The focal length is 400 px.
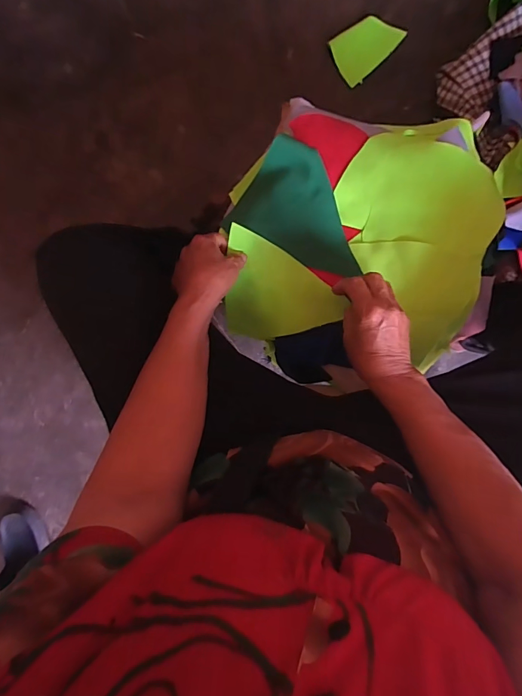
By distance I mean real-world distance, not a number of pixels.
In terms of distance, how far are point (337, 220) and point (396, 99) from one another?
50.6cm

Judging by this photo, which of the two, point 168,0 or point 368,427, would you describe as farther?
point 168,0

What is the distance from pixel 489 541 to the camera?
0.320 metres

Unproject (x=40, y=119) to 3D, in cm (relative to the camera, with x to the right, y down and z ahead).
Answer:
(-49.1, -51.0, 88.6)

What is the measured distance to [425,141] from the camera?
1.600 ft

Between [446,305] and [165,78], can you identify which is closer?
[446,305]

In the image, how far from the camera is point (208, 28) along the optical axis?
0.829 meters

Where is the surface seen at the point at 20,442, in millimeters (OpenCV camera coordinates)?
(-556, 218, 917)

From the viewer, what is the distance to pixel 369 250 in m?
0.487

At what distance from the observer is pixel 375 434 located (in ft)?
1.683

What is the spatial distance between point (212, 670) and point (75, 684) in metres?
0.066

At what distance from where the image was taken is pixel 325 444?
0.356 m

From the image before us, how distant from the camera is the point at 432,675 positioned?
0.664 feet

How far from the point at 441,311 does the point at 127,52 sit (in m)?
0.858

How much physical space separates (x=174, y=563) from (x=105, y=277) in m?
0.297

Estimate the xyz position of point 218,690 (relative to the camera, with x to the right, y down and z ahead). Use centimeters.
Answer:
(-2.0, 16.3, 18.9)

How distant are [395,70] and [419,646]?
966 mm

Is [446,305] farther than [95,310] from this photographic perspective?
Yes

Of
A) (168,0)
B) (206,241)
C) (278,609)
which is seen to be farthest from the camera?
(168,0)

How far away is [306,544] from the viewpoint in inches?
10.93

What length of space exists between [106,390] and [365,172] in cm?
40.2

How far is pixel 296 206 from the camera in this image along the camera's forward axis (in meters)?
0.508

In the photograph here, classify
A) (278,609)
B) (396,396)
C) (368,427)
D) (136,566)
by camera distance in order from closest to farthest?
(278,609) < (136,566) < (396,396) < (368,427)
